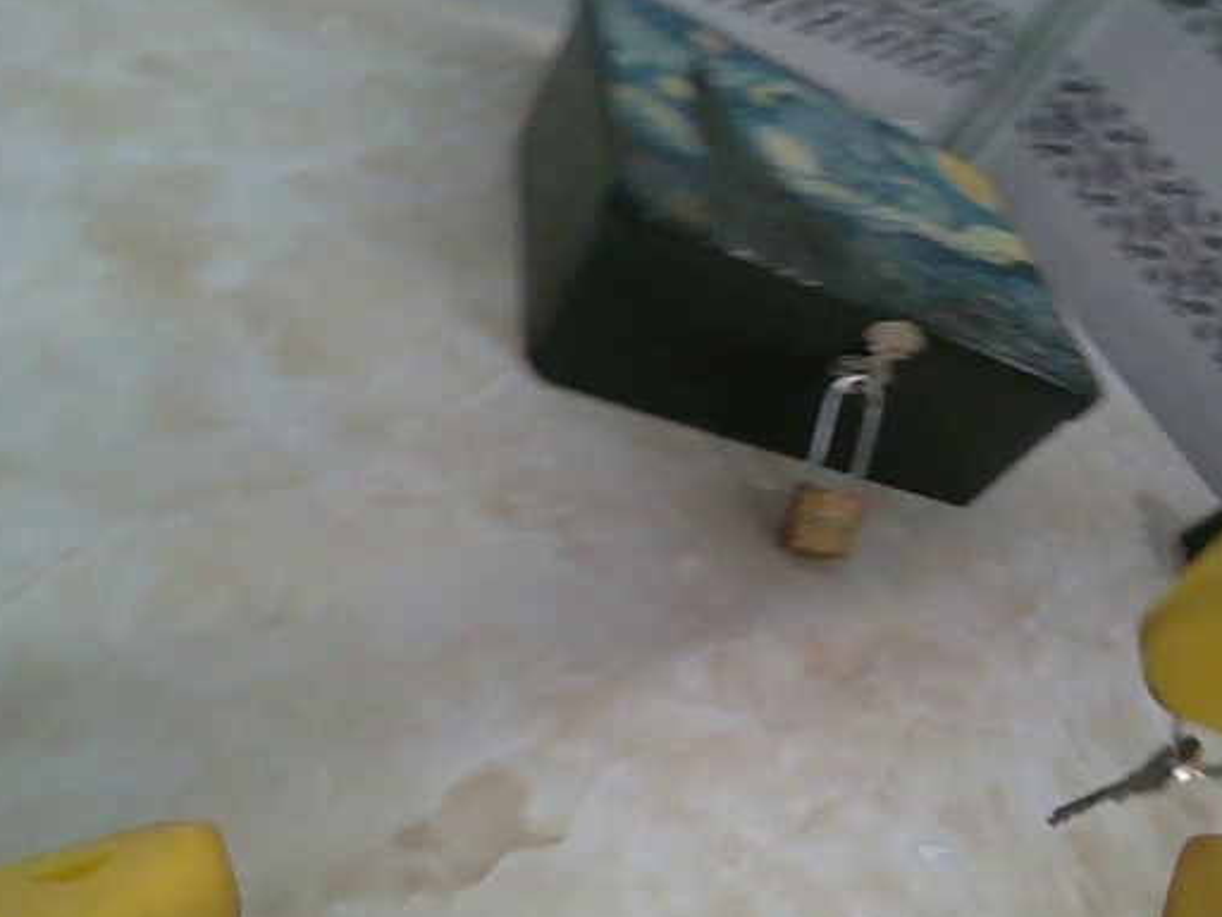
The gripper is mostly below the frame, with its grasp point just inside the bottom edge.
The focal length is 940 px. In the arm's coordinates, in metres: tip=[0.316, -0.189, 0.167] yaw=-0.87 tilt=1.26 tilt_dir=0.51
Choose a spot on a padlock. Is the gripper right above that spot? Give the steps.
Padlock: at (824, 519)
Spot straight below the gripper: below the image
Offset right in the image ~ 0.132 m
Offset up in the image ~ 0.221 m
Image right, in the arm's axes = (cos(yaw), sin(yaw)) = (cos(-0.87), sin(-0.87)) = (0.645, -0.764)
Image up, in the arm's axes = (-sin(yaw), cos(yaw)) = (0.764, 0.645)
Move = offset right * image right + offset up * image up = 0.132 * (0.645, -0.764) + 0.221 * (0.764, 0.645) = (0.254, 0.042) m
Goal = tip + move = (0.316, -0.189) + (0.254, 0.042) = (0.570, -0.147) m
Length of the move = sqrt(0.254**2 + 0.042**2) = 0.257 m
Lined up (within 0.02 m)? 0.257 >= 0.02, so no
